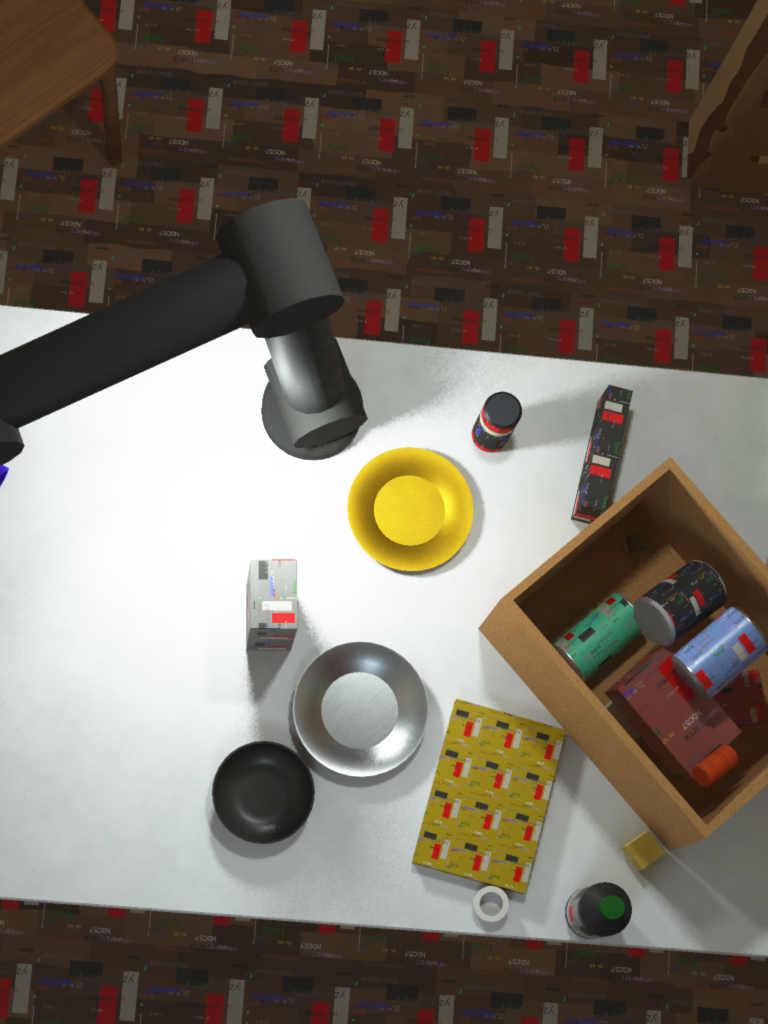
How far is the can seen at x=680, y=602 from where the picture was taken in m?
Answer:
Approximately 2.85m.
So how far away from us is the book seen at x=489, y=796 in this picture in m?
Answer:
Approximately 2.95m.
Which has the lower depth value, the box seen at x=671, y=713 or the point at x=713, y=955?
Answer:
The box seen at x=671, y=713.
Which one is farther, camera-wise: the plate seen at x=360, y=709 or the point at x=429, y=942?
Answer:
The point at x=429, y=942.
